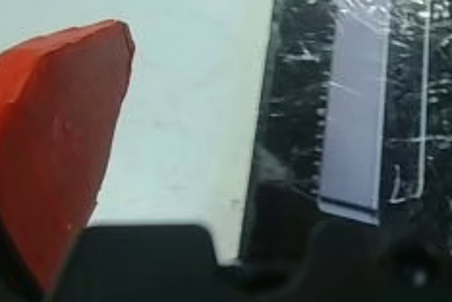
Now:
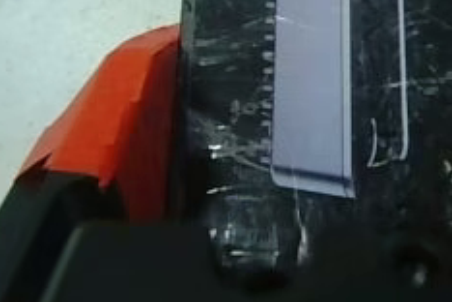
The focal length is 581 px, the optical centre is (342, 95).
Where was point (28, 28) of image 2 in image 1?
out of view
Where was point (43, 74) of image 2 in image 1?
out of view
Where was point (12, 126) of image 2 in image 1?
out of view
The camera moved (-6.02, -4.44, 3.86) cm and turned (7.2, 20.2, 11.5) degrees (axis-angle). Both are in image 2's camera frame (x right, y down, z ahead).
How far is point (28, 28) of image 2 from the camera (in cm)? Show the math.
Match in image 1: out of view, so can't triangulate
Depth ~ 13.4 cm
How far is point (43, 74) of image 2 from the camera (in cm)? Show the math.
Match in image 1: out of view, so can't triangulate
Depth ~ 13.0 cm
